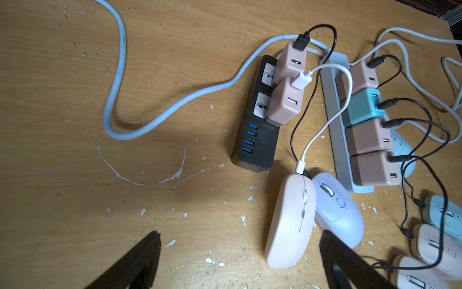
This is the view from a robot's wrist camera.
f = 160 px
- How far forward is the pink wireless mouse seen at (x=291, y=228), measured from the fingertips along where the gripper points? Measure in inches. Leave out the unit.
= 2.3
- is the black power strip on the gripper's right side
True or false?
= True.
- Robot self-check: advance 1 inch in gripper direction; still short of the lilac mouse seen at (x=337, y=216)? True or false?
= True.
- Checking alignment with the lilac mouse seen at (x=337, y=216): does the arm go left or right?
= right
- Forward distance along the gripper's pointing direction, fingertips to the black power strip? Measure in inches. Leave out the unit.
= 4.4
- How far sideways must you move the gripper to be aligned with the pink wireless mouse seen at (x=291, y=228)? Measure in inches.
= right by 2.4
